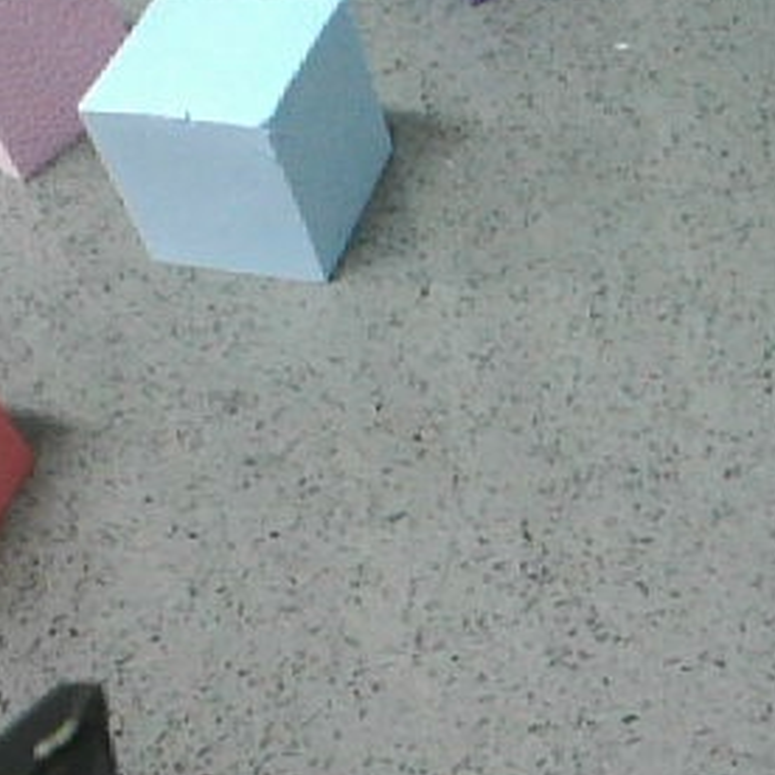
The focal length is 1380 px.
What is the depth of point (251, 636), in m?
0.338
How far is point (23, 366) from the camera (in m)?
0.411
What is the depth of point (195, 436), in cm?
38.2
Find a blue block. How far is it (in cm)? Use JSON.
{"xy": [237, 127], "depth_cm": 36.7}
